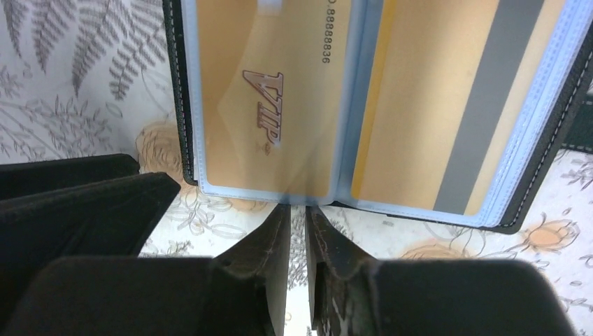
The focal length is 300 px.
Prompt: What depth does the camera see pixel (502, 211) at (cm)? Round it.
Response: About 13 centimetres

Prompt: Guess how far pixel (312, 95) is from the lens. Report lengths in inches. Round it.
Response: About 4 inches

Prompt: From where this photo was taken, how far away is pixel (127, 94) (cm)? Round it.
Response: About 14 centimetres

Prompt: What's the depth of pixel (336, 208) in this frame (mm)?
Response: About 149 millimetres

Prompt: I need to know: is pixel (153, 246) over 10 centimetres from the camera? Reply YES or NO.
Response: YES

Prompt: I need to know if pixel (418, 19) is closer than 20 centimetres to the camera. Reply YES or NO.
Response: YES

